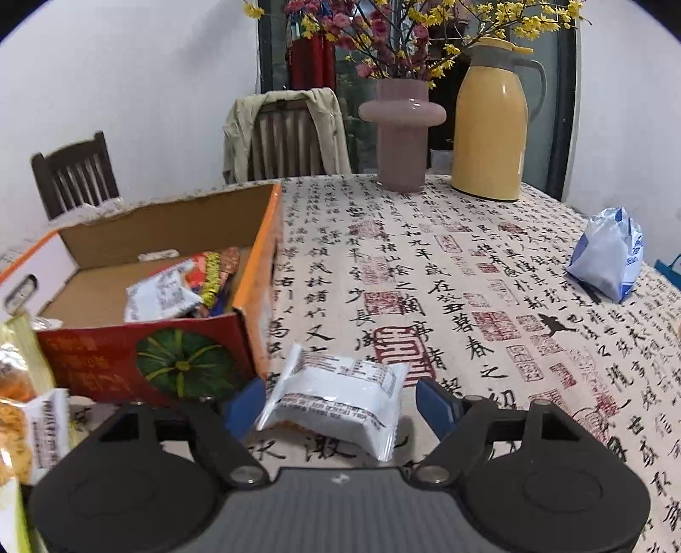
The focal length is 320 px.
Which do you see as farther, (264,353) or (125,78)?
(125,78)

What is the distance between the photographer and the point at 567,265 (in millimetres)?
312

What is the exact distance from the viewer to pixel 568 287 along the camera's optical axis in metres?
0.27

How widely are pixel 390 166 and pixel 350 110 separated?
1.67m

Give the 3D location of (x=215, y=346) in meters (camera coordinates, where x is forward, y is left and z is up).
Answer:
(0.137, 0.058, -0.019)

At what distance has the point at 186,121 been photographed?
1.43 meters

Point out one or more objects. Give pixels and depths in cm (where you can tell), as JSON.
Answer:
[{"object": "white snack packet", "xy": [336, 399], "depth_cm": 13.5}, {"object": "blue-white bag", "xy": [609, 260], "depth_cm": 23.4}, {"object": "pink vase", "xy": [402, 131], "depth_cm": 45.7}, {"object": "open red-and-orange cardboard box", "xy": [264, 255]}]

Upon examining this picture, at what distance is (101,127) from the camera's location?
851mm

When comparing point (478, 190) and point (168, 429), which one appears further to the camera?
point (478, 190)

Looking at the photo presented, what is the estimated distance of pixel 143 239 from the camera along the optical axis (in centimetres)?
32.2

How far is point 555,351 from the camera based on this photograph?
0.20 meters

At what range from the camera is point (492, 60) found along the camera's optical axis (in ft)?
1.22

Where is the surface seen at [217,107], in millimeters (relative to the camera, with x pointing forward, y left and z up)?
(1479, 727, 1164)

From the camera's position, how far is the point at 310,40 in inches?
40.00

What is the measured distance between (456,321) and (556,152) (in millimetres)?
2609

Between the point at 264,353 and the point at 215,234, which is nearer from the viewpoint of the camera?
the point at 264,353

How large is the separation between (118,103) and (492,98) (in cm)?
149.3

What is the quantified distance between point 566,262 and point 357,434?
0.35m
